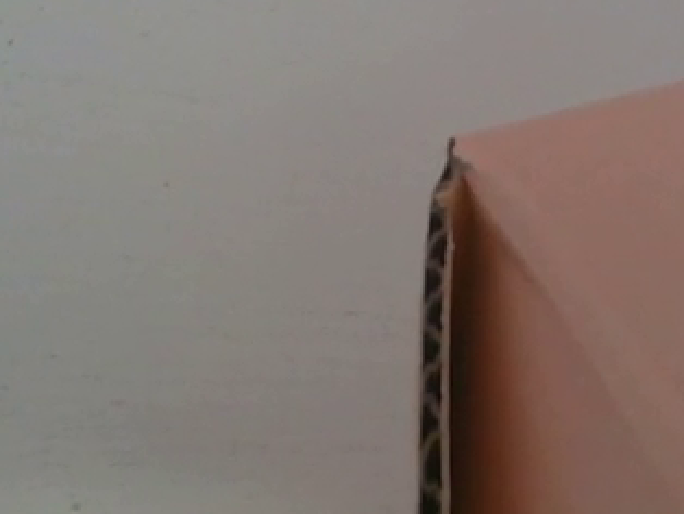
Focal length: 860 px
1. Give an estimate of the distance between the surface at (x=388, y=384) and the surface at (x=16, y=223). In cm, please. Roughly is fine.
8 centimeters
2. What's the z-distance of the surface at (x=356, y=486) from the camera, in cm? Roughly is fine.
17 centimeters
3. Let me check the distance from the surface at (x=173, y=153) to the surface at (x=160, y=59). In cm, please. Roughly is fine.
2 centimeters
